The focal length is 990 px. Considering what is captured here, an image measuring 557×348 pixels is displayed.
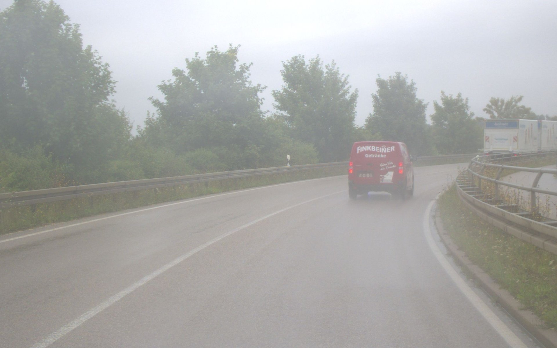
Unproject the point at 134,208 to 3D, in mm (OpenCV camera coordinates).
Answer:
(-3857, 1012, 26990)

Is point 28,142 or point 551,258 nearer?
point 551,258

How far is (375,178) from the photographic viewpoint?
1238 inches

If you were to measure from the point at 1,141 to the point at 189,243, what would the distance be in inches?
622

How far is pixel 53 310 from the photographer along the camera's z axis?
9623 millimetres

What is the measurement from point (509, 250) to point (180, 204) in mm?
16064

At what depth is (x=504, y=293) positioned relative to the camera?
34.6ft

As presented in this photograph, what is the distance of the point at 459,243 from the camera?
54.0ft

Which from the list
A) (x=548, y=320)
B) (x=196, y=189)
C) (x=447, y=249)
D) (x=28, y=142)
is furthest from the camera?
(x=196, y=189)

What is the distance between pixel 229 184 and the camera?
129 ft

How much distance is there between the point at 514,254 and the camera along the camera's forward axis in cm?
1329

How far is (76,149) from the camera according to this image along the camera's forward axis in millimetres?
31451

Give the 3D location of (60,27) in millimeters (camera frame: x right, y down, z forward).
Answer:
(-6841, -4480, 31443)

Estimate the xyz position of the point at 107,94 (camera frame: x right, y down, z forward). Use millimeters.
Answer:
(-5471, -2446, 32169)

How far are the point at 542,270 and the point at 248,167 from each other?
1480 inches

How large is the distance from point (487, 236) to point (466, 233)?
1.42 meters

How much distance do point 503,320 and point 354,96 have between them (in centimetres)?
6006

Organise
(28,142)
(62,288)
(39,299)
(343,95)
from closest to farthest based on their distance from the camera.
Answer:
(39,299)
(62,288)
(28,142)
(343,95)

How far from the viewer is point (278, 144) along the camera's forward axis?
165 ft

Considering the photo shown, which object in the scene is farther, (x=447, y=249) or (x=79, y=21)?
(x=79, y=21)

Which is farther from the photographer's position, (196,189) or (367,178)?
(196,189)

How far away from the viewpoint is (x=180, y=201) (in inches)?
1181

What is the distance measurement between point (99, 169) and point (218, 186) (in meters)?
4.52
